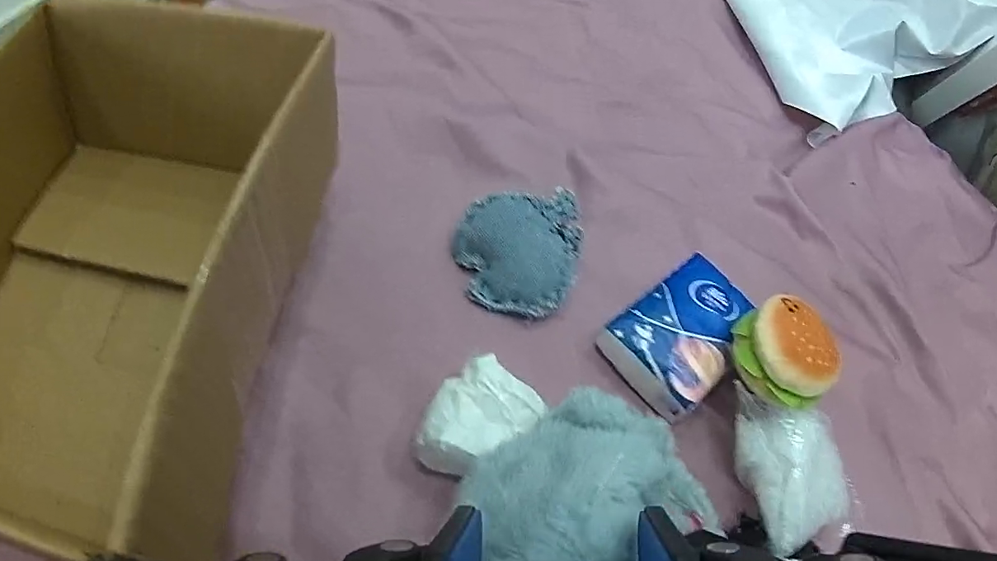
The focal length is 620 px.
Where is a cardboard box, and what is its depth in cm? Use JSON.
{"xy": [118, 190], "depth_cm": 23.1}
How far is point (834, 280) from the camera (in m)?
0.356
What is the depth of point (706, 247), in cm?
32.3
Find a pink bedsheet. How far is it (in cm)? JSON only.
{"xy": [521, 41], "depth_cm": 36.4}
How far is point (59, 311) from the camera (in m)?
0.204
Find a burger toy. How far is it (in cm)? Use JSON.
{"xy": [787, 357], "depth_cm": 24.8}
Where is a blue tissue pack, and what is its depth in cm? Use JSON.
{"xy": [668, 342], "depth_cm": 26.8}
